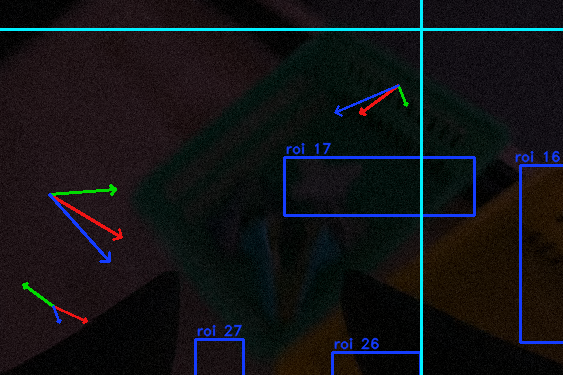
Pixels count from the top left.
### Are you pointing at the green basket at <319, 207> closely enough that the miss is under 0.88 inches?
no

